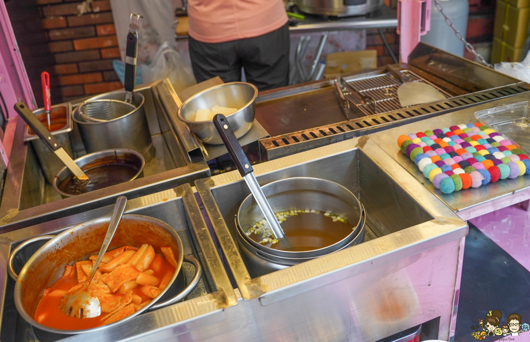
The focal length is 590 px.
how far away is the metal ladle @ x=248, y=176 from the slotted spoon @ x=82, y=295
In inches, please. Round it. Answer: 14 inches
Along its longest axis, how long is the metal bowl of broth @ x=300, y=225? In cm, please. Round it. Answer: 26 centimeters
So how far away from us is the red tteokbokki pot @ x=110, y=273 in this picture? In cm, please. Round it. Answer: 110 centimeters
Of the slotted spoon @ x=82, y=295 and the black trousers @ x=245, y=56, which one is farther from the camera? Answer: the black trousers
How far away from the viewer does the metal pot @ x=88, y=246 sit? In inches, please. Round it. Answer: 47 inches
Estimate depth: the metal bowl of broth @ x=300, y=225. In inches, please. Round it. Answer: 48 inches
